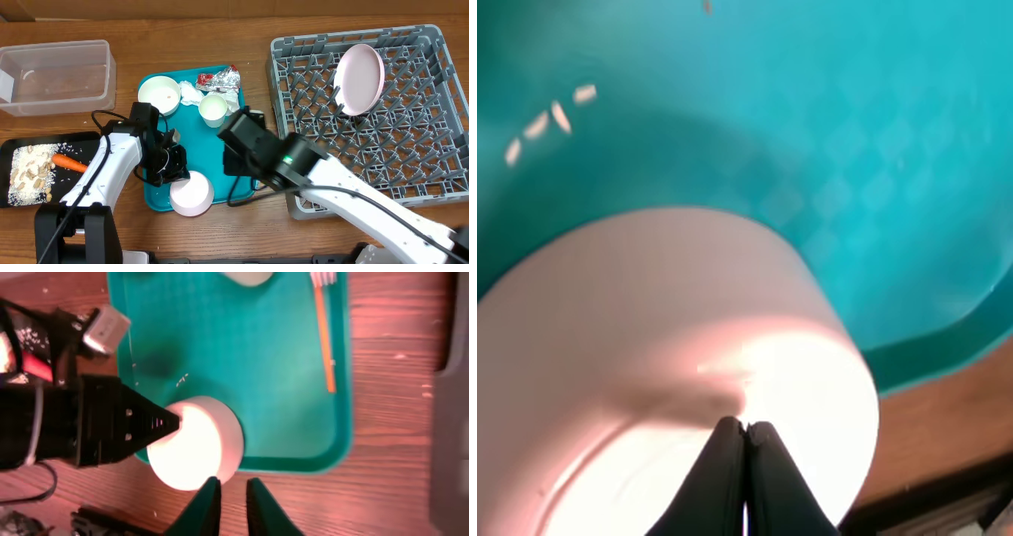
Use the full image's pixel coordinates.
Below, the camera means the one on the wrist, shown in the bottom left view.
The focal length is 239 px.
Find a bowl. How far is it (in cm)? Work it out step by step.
Location: (195, 452)
Edge pixels: (147, 455), (242, 432)
Span in the image = √((242 − 147)² + (455 − 432)²) = 98 px
Real span ≈ 11.5 cm
Distance = focal length × real span / span in the image = 239 × 11.5 / 98 = 28.0 cm
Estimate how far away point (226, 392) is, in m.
0.299
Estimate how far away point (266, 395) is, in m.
0.282
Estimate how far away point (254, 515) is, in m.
0.070
